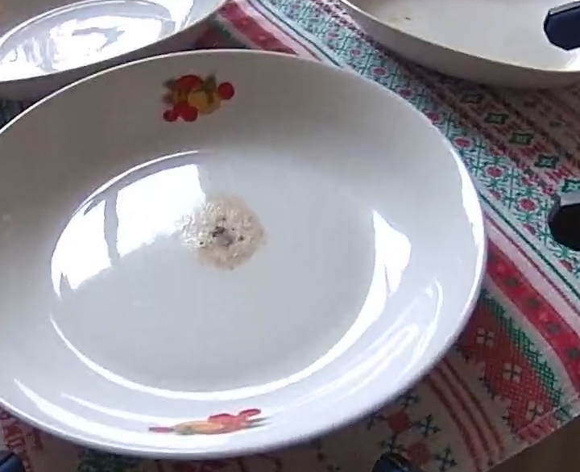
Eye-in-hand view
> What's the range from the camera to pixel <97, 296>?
193 millimeters or so.
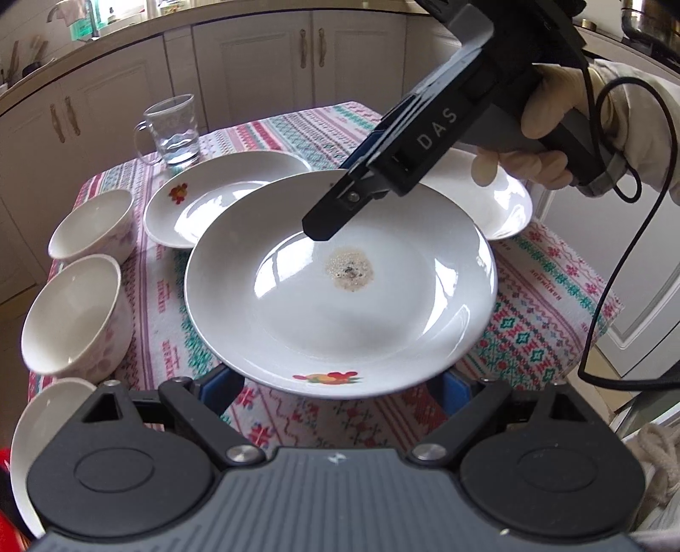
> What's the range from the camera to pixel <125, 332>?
196 millimeters or so.
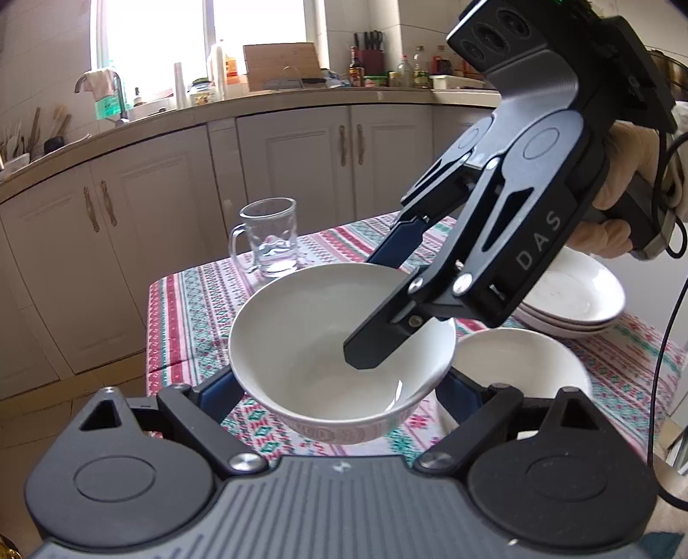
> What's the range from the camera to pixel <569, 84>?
77 millimeters or so.
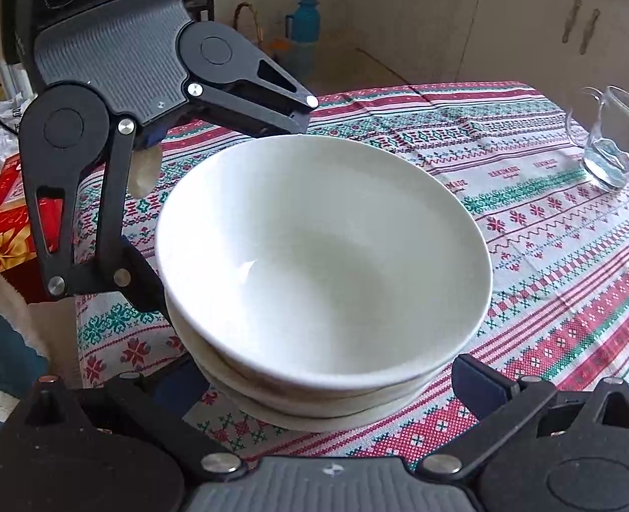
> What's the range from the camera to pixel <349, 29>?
1603 millimeters or so.
